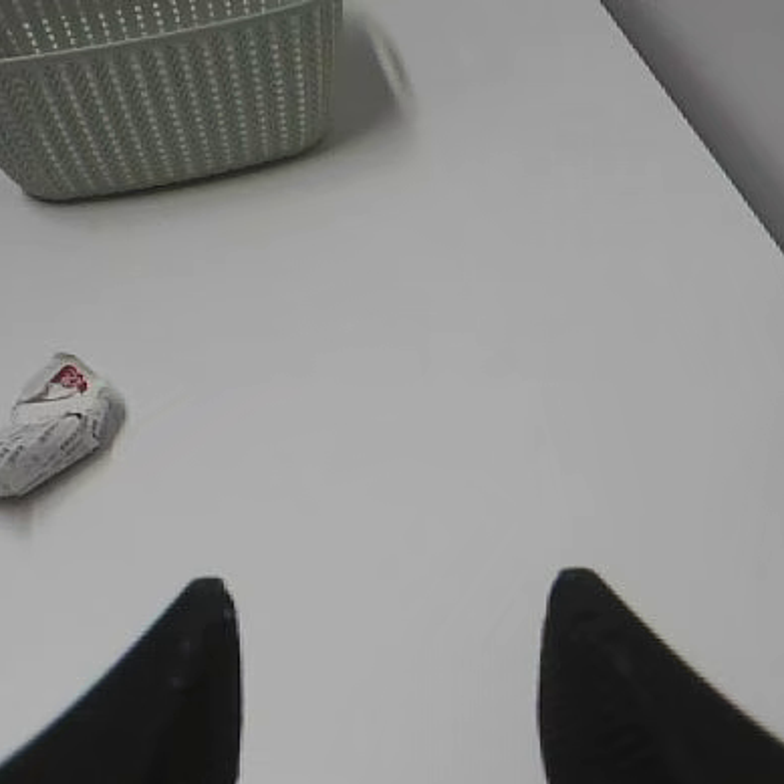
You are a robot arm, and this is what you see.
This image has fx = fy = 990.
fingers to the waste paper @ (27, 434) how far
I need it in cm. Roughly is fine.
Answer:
approx. 30 cm
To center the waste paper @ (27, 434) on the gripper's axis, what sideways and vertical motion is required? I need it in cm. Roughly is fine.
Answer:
14 cm left, then 8 cm down
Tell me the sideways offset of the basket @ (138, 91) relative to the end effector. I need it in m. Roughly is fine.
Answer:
0.11 m left
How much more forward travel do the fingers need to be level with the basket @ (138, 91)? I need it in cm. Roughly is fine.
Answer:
approx. 38 cm
